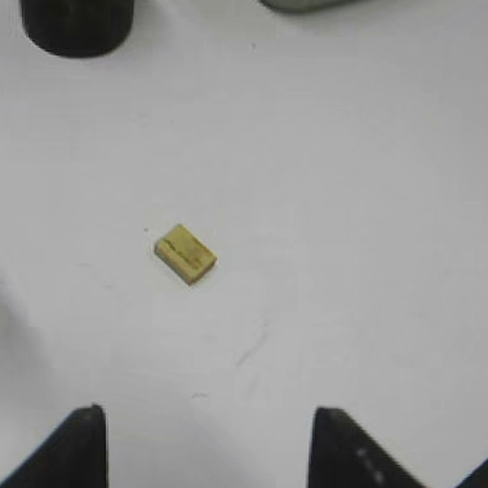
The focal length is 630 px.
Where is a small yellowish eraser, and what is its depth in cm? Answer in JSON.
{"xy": [183, 253], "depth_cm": 36.1}
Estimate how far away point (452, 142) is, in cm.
43.8
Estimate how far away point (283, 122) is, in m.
0.428
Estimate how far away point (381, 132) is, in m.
0.435
